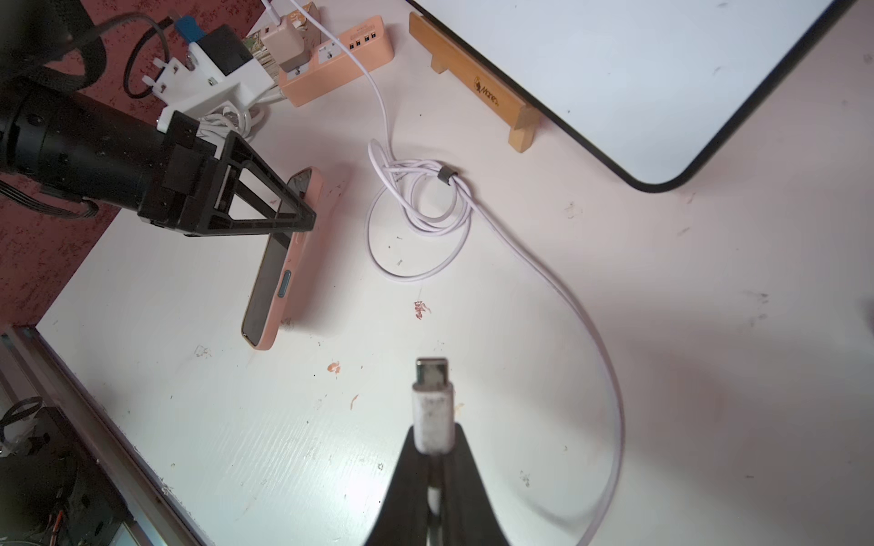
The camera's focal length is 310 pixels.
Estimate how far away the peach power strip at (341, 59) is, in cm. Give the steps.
Actual size ~ 15.9 cm
Edges: (282, 90), (388, 35)
Apparent size = sqrt((388 - 282)**2 + (90 - 35)**2) = 119 px
Distance = focal length * actual size / apparent size = 310 * 15.9 / 119 = 41.4 cm
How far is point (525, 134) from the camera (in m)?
0.283
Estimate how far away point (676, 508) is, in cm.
18.0
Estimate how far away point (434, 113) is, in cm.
35.3
